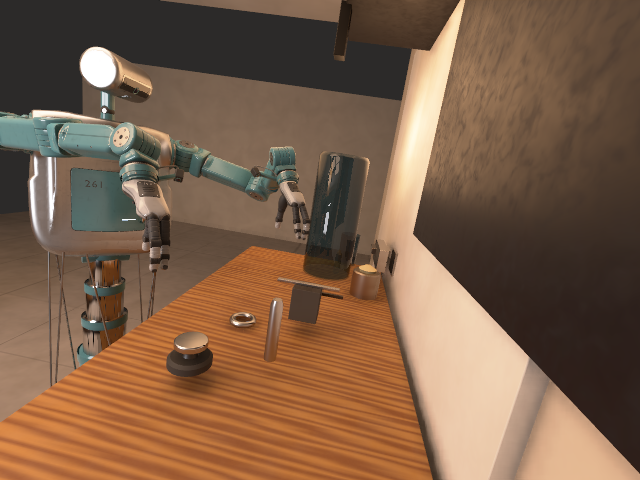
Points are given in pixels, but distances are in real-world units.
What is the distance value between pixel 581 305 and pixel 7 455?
75.0cm

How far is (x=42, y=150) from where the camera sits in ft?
2.38

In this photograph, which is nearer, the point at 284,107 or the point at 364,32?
the point at 364,32

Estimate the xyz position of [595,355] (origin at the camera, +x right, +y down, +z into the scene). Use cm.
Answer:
(23.0, 9.7, 26.6)

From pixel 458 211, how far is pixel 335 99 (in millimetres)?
5063

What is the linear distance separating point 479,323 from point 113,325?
1219 millimetres

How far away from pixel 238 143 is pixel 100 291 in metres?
4.81

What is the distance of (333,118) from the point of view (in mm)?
5265

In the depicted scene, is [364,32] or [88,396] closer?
[88,396]

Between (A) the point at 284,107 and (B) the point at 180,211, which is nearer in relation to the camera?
(A) the point at 284,107

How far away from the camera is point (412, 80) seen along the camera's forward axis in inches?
73.10

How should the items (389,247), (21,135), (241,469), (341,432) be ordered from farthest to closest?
(389,247), (21,135), (341,432), (241,469)

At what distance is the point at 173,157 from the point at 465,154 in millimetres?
938

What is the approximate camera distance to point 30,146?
76.1 cm

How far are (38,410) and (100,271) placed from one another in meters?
0.67

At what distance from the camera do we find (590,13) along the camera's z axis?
1.148 feet

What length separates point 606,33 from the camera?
12.59 inches

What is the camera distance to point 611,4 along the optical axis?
1.049 feet

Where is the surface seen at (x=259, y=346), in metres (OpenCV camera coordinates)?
(-0.156, 0.274, 0.820)

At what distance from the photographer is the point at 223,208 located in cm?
578.5

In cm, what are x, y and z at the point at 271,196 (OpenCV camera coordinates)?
(-85.9, -77.1, 564.4)

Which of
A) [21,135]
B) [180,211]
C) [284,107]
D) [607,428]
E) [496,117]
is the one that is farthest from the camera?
[180,211]

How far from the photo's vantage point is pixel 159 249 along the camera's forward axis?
1.793 feet
